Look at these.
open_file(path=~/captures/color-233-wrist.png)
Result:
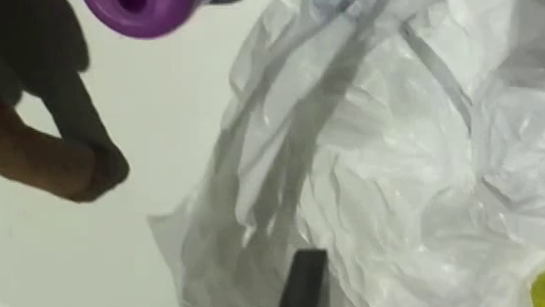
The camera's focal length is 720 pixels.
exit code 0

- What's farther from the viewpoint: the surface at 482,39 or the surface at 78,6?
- the surface at 78,6
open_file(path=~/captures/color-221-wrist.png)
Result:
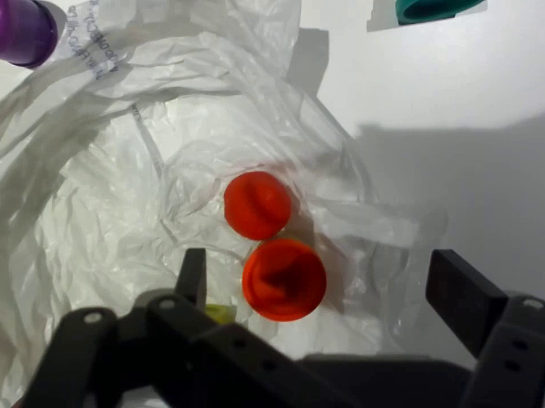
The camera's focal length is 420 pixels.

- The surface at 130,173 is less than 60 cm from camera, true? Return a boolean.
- true
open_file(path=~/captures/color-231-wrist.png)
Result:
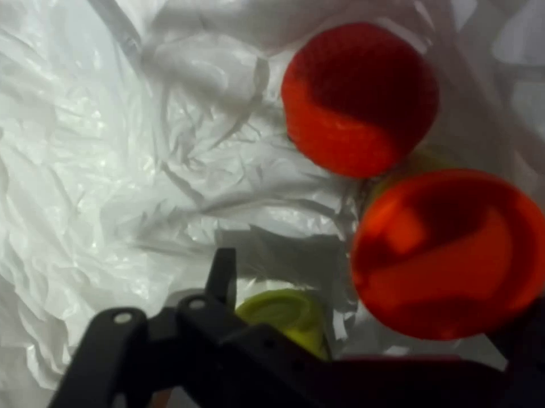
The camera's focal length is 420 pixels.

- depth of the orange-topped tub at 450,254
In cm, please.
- 11.5 cm
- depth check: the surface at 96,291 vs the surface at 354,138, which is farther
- the surface at 96,291
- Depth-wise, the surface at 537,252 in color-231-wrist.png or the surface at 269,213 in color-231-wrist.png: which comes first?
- the surface at 537,252 in color-231-wrist.png
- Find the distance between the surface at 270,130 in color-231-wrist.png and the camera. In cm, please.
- 14.6 cm
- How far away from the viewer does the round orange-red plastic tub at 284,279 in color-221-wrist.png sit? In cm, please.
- 25.6 cm
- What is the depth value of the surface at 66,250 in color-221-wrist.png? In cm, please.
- 29.7 cm
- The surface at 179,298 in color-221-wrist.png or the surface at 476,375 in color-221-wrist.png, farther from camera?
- the surface at 179,298 in color-221-wrist.png
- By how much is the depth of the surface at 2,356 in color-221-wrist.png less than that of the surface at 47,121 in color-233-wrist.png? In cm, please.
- 12.0 cm
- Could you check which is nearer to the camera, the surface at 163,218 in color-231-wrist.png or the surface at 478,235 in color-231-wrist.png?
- the surface at 478,235 in color-231-wrist.png
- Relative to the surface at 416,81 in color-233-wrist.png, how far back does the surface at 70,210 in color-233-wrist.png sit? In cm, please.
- 10.0 cm
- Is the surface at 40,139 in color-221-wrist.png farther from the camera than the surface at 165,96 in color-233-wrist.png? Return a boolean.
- false
